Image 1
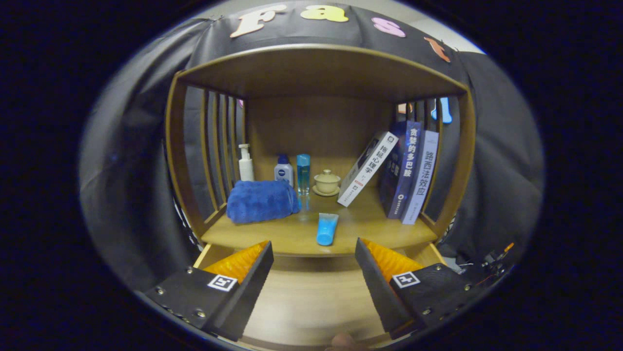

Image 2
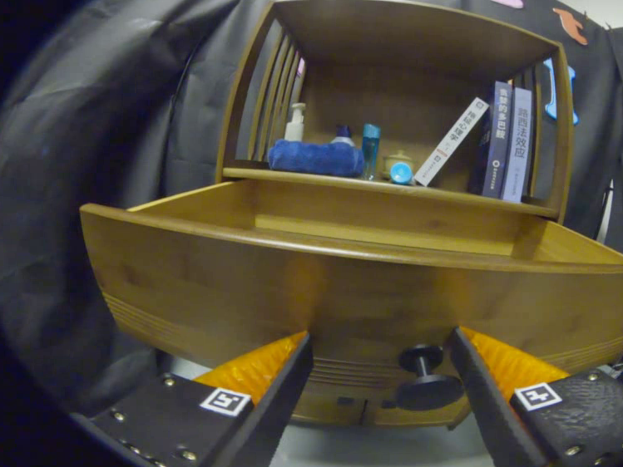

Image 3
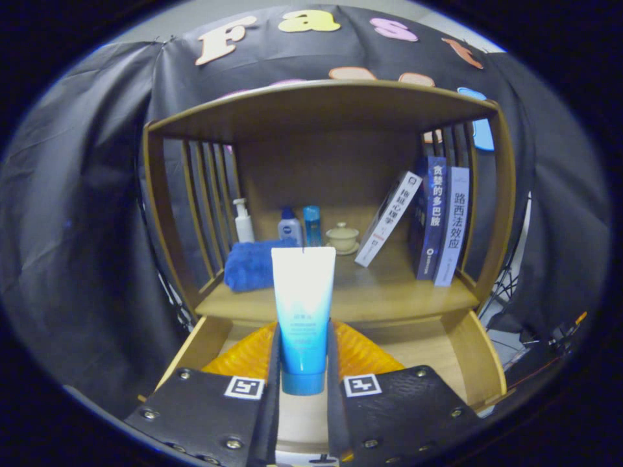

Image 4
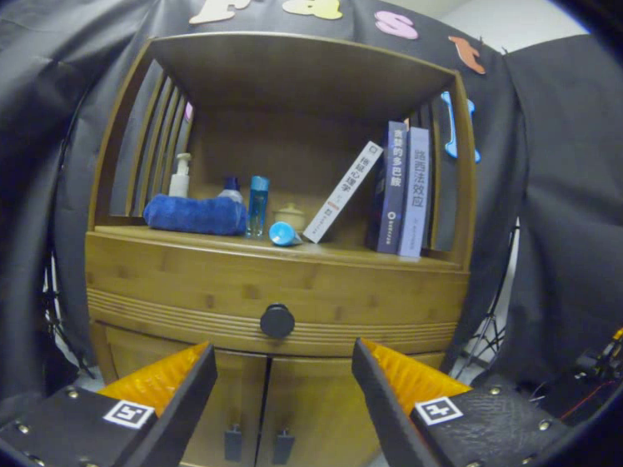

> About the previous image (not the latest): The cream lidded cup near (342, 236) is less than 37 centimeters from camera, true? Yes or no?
No.
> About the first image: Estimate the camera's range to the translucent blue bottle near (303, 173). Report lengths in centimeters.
I'd estimate 49.0 centimeters.
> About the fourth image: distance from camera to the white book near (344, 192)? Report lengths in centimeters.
Around 51.1 centimeters.
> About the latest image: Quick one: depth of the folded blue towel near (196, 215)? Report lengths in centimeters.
The depth is 40.1 centimeters.
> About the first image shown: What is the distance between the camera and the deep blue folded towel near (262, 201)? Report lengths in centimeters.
Somewhere near 34.6 centimeters.
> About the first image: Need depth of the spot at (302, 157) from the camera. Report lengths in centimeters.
Approximately 46.8 centimeters.
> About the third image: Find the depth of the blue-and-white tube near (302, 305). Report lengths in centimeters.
It's roughly 11.8 centimeters from the lens.
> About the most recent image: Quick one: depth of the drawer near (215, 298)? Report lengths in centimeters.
29.4 centimeters.
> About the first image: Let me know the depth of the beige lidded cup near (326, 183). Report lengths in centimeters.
The beige lidded cup near (326, 183) sits about 46.9 centimeters away.
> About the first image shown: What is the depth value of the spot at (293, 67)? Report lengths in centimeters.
The camera is 24.5 centimeters from the spot at (293, 67).
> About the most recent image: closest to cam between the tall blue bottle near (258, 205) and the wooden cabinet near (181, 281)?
Looks like the wooden cabinet.
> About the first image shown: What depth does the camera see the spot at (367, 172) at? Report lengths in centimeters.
Looks like 38.5 centimeters.
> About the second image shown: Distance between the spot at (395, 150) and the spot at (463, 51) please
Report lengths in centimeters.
35.4 centimeters or so.
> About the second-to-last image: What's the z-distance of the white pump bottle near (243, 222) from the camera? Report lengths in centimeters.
Close to 53.9 centimeters.
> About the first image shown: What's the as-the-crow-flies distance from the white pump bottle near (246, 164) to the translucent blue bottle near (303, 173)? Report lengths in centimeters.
Roughly 18.5 centimeters.
